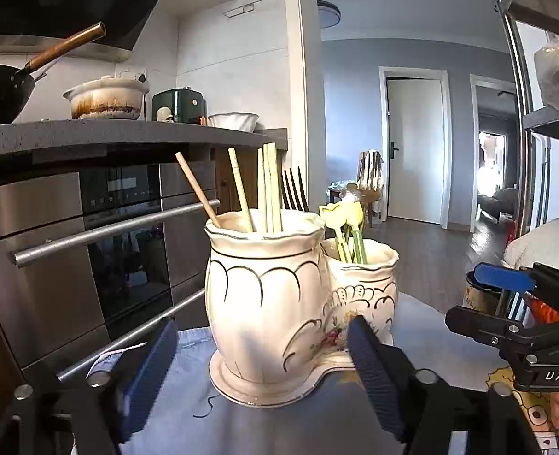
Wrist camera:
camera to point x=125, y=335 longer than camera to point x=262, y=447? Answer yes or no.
yes
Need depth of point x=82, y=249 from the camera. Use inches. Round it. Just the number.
16
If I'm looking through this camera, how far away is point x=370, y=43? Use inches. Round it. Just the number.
120
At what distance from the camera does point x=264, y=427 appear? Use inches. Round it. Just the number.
7
